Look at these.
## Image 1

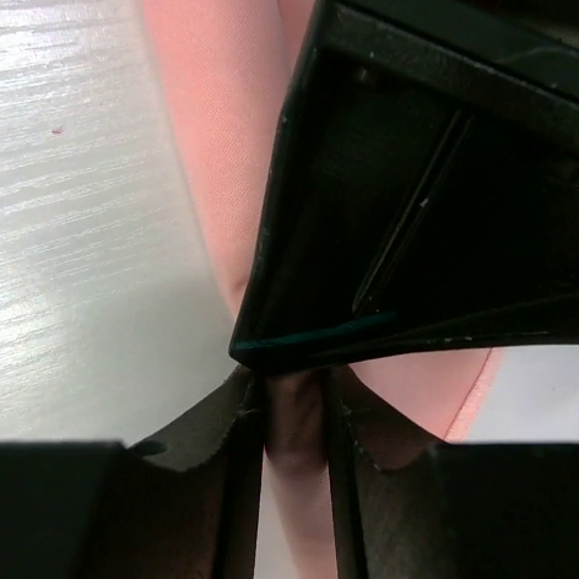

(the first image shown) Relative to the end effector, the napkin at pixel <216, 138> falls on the left.
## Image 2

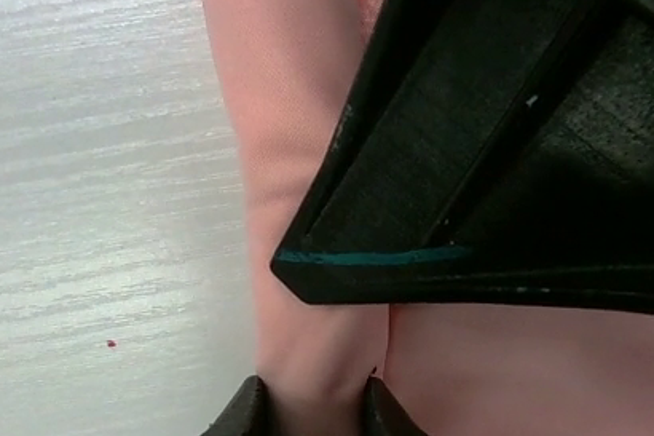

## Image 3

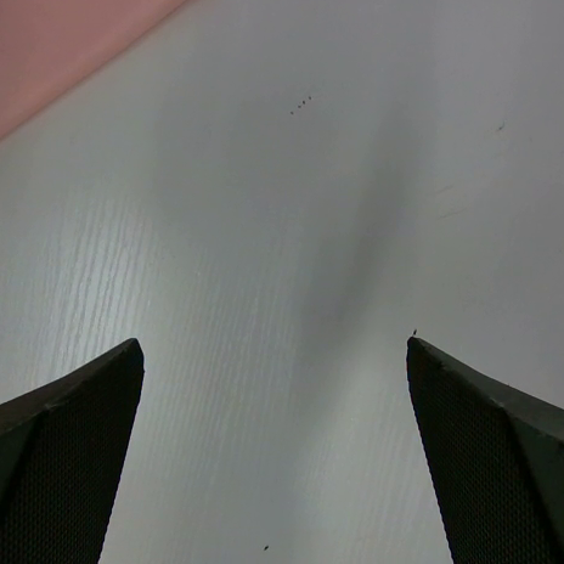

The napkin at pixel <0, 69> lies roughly 223 mm from the fingertips.
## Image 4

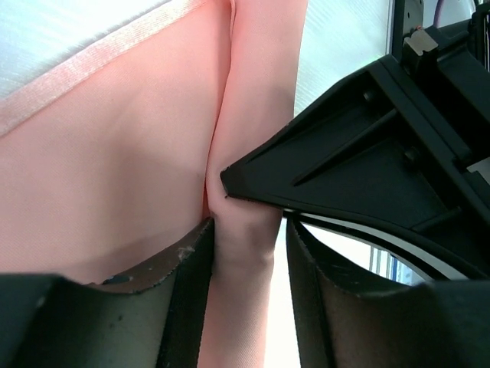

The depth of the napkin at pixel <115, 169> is 116 mm.
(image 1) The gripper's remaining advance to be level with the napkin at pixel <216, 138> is 31 mm.
